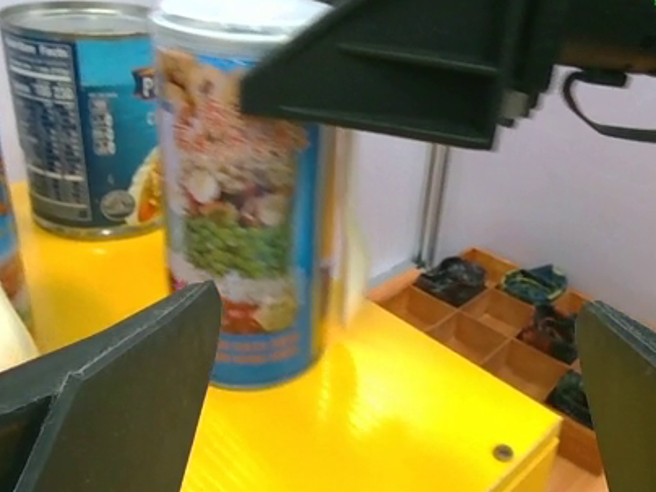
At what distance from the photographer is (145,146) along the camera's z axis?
1.140 ft

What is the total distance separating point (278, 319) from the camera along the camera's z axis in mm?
249

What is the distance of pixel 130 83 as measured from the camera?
328 mm

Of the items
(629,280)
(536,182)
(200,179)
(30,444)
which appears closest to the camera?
(30,444)

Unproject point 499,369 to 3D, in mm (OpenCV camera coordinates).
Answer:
(220, 158, 798)

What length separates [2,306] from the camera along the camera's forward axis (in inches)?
8.46

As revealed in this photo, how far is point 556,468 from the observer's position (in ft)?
2.21

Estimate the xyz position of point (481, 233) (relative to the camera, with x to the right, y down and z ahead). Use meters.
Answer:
(0.248, -0.021, 1.003)

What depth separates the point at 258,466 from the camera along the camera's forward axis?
9.01 inches

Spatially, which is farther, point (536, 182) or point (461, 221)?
point (461, 221)

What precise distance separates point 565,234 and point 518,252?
89 millimetres

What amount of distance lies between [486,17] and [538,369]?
66.6cm

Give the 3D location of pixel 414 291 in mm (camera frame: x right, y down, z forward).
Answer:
(123, 64, 888)

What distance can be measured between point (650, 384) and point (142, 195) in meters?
0.30

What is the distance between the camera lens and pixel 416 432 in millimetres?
245

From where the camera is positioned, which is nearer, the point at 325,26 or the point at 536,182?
the point at 325,26

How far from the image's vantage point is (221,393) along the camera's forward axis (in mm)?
261

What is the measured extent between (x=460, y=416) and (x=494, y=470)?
0.03m

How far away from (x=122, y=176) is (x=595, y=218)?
27.46 inches

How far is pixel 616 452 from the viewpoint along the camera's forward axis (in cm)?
11.6

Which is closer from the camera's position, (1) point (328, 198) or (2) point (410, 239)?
(1) point (328, 198)

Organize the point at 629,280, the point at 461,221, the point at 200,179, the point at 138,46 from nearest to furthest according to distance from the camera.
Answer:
the point at 200,179 < the point at 138,46 < the point at 629,280 < the point at 461,221

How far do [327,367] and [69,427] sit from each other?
0.634ft
